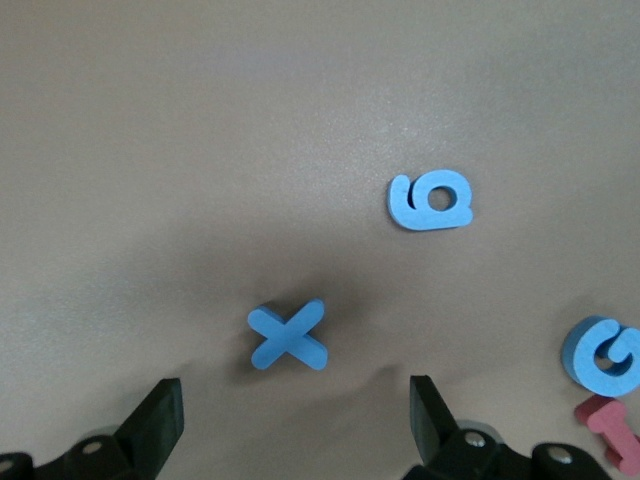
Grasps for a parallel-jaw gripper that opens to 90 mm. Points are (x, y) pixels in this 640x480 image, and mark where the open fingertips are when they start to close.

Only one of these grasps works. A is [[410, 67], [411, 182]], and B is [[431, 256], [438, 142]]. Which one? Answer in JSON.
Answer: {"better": "B", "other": "finger_hits_object"}

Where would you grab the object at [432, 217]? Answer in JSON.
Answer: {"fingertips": [[425, 142], [428, 255]]}

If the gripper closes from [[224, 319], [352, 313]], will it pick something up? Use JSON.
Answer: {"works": true}

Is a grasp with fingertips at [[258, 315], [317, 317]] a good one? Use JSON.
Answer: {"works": false, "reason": "too_narrow"}

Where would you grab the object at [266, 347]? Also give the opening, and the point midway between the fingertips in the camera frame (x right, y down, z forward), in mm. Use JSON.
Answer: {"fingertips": [[226, 332], [351, 330]], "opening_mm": 53, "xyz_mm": [-14, 38, 163]}

